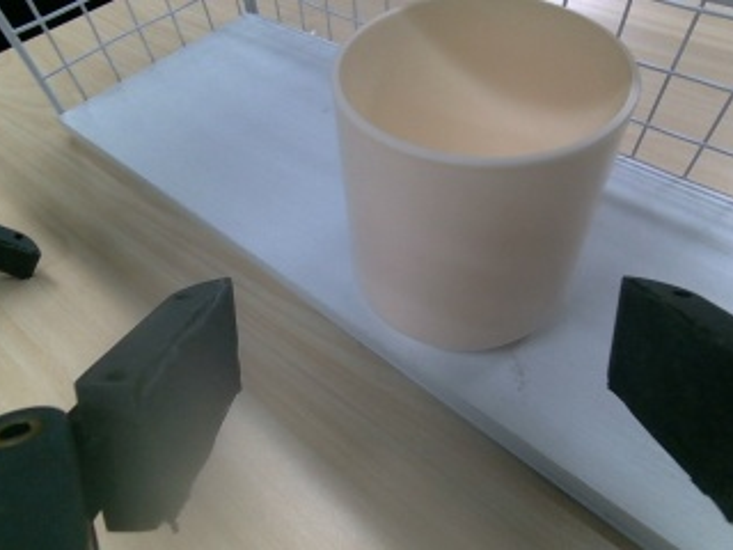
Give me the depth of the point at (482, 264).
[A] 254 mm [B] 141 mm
B
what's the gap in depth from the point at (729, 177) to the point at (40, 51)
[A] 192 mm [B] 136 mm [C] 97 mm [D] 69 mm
B
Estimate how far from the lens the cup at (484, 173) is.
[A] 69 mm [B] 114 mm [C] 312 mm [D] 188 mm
B
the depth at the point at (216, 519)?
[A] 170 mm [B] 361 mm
A
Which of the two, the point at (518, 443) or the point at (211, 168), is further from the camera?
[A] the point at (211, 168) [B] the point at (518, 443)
A
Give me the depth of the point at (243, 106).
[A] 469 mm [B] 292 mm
B
